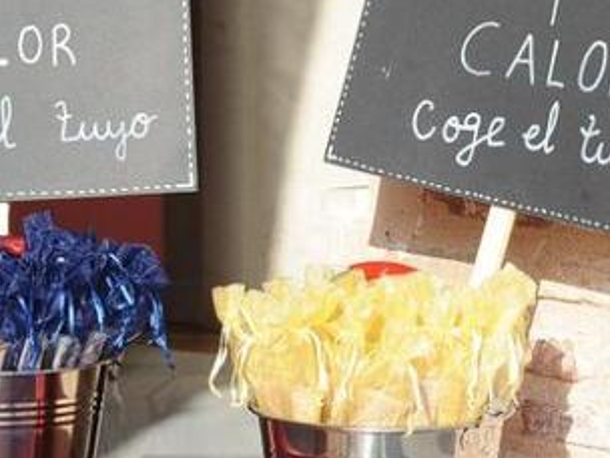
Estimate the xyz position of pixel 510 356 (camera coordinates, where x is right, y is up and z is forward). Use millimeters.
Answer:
(165, -102, 2118)

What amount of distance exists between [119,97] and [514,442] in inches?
21.9

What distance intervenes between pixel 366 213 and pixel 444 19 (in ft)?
0.98

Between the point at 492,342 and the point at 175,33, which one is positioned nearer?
the point at 492,342

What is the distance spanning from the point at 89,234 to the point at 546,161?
0.42 metres

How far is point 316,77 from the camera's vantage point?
6.49 metres

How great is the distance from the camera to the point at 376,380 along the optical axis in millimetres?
2072

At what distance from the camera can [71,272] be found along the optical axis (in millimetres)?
2336

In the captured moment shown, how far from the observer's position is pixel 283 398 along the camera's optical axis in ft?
6.92

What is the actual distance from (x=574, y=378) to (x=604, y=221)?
0.22 metres

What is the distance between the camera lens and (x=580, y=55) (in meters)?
2.32

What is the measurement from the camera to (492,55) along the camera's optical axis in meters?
2.37

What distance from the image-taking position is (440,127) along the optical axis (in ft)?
7.89

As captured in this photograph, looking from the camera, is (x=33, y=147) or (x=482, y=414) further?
(x=33, y=147)

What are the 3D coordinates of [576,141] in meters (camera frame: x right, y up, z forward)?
(0.24, 0.08, 2.32)

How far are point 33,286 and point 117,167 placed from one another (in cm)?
42

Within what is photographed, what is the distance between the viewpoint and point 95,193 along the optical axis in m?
2.75

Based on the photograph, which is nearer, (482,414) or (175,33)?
(482,414)

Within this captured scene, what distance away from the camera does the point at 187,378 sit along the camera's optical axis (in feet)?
20.5

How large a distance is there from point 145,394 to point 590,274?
12.2 feet

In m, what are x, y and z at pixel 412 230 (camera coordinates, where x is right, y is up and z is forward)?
(0.10, 0.00, 2.57)
